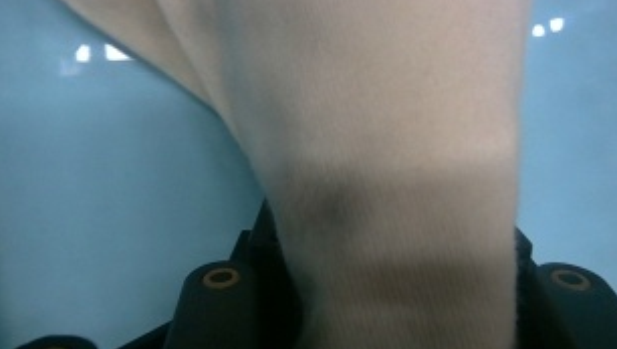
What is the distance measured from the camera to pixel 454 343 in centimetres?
6.2

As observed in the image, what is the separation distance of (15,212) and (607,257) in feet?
0.521

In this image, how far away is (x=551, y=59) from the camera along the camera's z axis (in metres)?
0.123

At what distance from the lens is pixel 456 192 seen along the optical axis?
6.2 cm

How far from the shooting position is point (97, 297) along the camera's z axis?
0.111m

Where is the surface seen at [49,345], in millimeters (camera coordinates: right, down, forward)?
(-36, 24, 62)

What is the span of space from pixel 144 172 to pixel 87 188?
14 millimetres

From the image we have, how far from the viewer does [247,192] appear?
0.115 meters

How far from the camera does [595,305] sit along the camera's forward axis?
2.40 inches

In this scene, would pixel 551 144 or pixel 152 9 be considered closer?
pixel 152 9

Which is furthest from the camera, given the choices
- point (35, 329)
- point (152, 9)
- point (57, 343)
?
point (35, 329)

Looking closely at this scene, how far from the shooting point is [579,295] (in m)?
0.063

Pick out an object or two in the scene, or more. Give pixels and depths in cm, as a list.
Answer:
- ribbed cream fabric (404, 178): 6.2 cm

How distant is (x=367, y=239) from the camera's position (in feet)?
0.208

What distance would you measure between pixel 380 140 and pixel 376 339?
0.029m

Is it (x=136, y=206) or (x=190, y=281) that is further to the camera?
(x=136, y=206)

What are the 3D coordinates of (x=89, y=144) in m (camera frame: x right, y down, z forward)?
(-0.055, -0.008, 0.112)
